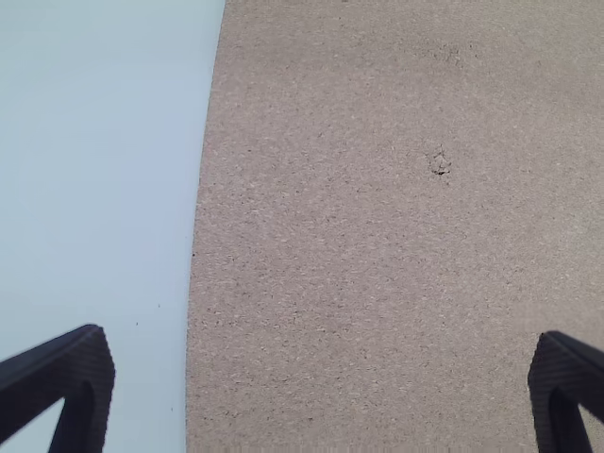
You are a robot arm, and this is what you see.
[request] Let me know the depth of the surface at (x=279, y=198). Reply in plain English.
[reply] Approximately 25.3 cm.
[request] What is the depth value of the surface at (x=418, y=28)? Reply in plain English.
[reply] 27.9 cm or so.
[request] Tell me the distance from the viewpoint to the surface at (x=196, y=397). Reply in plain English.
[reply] About 23.0 cm from the camera.
